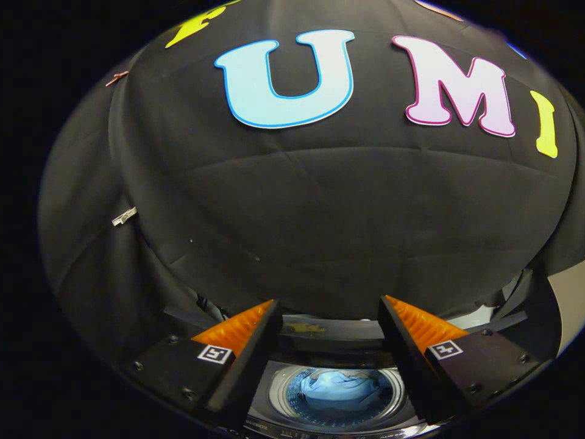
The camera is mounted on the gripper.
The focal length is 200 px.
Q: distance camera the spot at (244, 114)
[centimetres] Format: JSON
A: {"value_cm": 38.8}
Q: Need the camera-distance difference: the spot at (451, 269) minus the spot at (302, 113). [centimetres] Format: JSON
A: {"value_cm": 12.8}
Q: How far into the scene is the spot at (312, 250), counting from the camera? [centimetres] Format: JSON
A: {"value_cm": 55.7}
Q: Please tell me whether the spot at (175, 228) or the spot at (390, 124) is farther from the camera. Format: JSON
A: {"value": "spot at (175, 228)"}
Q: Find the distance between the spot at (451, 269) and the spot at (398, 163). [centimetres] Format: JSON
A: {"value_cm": 46.8}
